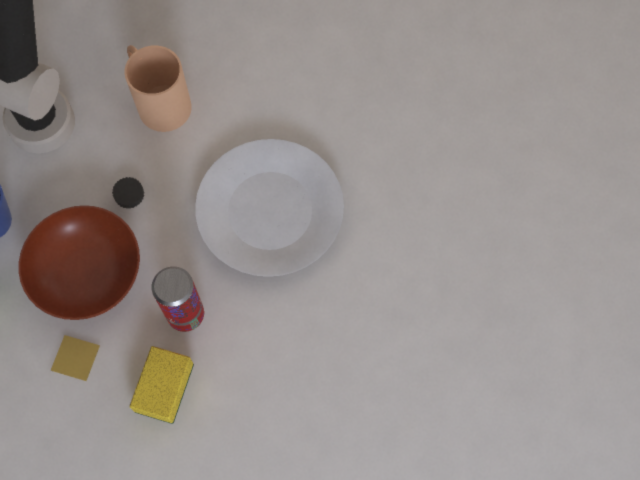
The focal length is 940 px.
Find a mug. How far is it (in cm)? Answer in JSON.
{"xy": [157, 78], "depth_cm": 141.8}
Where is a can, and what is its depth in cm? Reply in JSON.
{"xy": [178, 298], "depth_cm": 118.7}
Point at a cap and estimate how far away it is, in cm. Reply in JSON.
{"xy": [128, 192], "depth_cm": 136.7}
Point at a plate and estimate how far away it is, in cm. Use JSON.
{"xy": [269, 207], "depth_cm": 137.0}
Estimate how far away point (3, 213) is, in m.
1.308
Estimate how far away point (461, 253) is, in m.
1.351
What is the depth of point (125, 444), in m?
1.256
